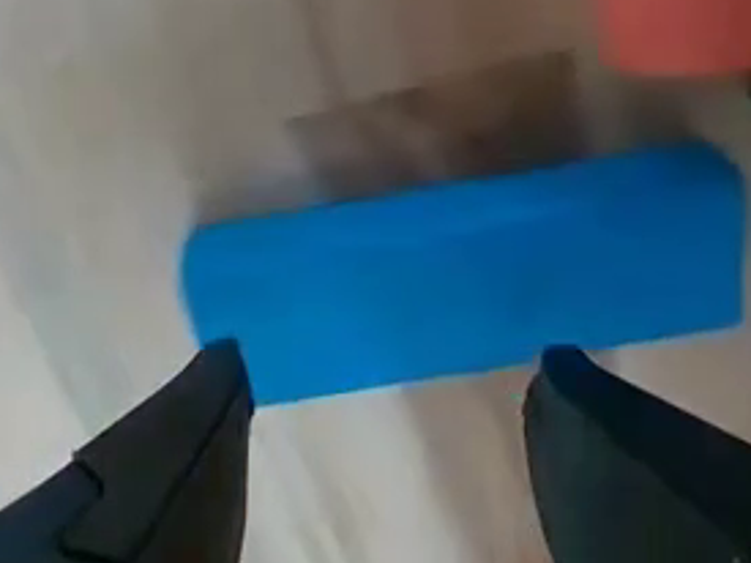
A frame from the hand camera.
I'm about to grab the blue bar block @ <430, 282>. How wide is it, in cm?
roughly 2.7 centimetres
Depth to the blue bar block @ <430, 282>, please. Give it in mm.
roughly 118 millimetres
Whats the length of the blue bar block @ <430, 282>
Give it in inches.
roughly 2.9 inches
